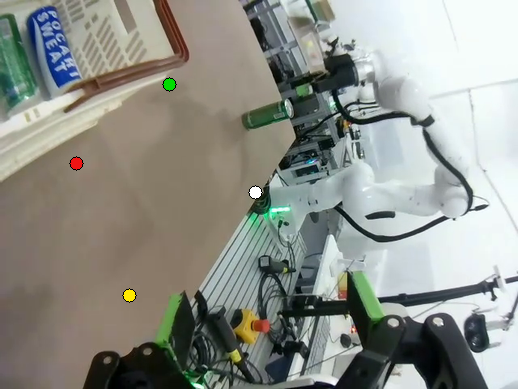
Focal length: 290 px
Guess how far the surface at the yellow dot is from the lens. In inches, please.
Around 15.5 inches

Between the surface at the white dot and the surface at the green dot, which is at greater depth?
The surface at the white dot

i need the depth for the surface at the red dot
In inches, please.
Around 13.9 inches

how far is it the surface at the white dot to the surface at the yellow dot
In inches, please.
Around 17.9 inches

